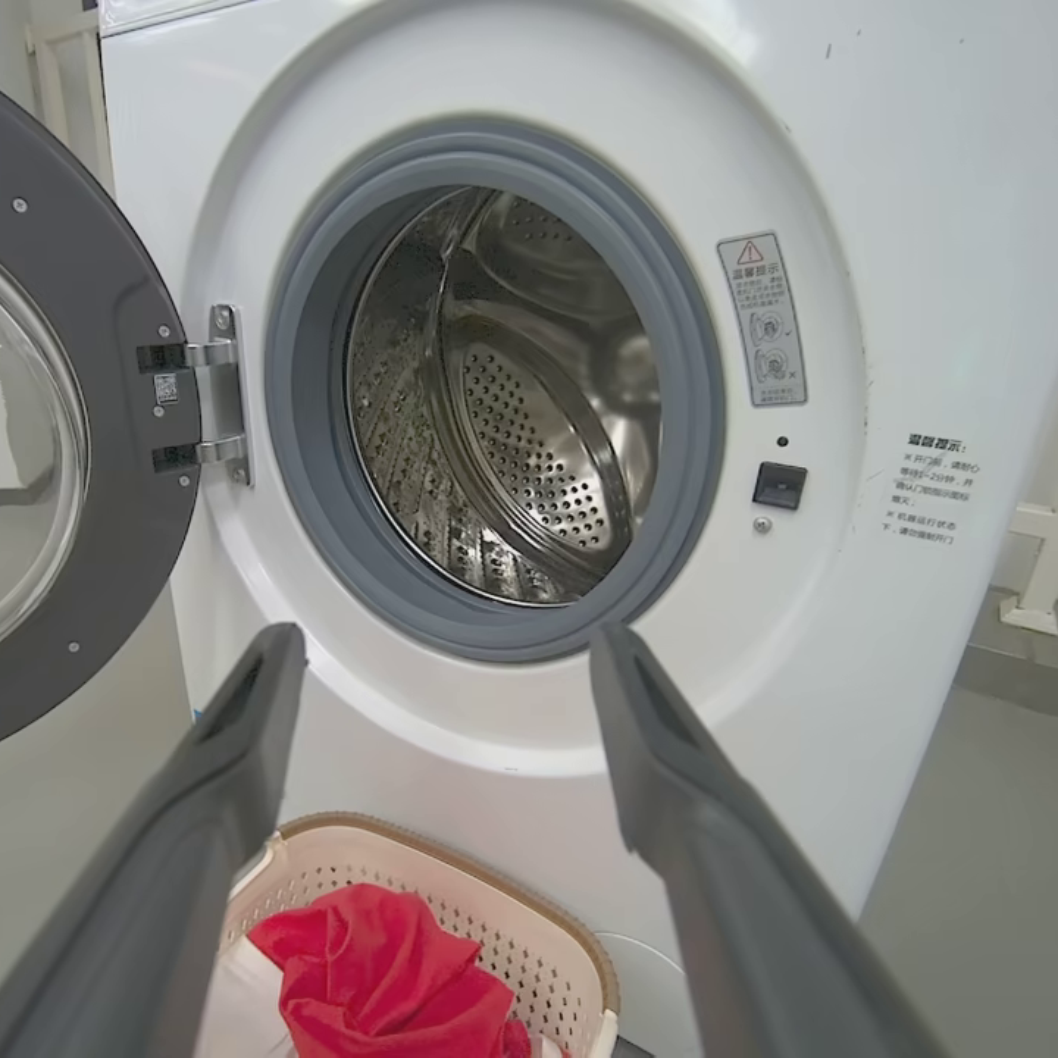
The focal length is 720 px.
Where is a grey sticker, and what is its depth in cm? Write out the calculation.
Position in the image: (760, 319)
Endpoints: (747, 237), (783, 406)
Span in pixels = sqrt((783 - 747)^2 + (406 - 237)^2) = 173 px
Actual span ≈ 8.3 cm
Depth = focal length * actual span / span in pixels = 720 * 8.3 / 173 = 34.5 cm
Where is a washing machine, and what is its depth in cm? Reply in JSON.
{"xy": [895, 177], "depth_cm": 28.7}
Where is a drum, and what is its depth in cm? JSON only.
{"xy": [513, 410], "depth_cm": 86.0}
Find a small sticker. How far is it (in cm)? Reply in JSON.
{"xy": [166, 388], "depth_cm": 53.2}
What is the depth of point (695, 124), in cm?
33.5
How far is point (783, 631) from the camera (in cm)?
39.0
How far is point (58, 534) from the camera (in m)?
0.509
